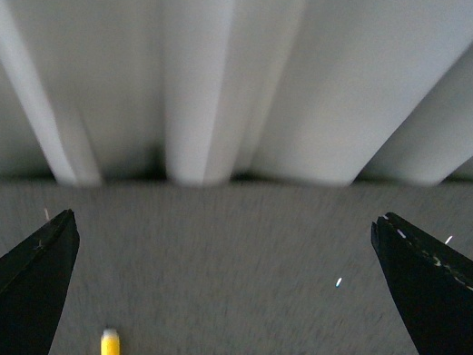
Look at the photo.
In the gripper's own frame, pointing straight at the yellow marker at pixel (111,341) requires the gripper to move down.
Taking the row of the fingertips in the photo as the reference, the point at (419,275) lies below it.
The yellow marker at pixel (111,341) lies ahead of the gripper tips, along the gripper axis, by 11.4 cm.
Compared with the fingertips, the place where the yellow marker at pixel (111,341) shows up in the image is lower.
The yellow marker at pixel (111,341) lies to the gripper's left.
